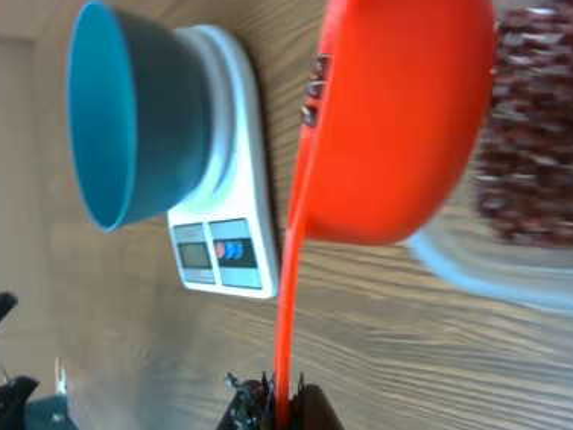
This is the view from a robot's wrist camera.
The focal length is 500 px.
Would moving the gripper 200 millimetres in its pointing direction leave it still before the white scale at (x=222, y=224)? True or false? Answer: true
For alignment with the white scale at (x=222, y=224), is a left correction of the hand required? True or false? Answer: true
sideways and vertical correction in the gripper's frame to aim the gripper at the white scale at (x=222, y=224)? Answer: left: 59 millimetres and down: 91 millimetres
